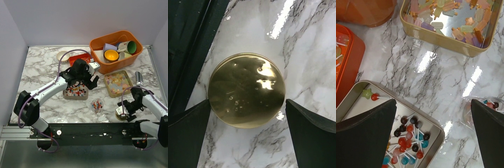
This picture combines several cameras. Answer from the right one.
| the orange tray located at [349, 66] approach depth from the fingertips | 10.4cm |
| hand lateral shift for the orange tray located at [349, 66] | 15.4cm to the left |
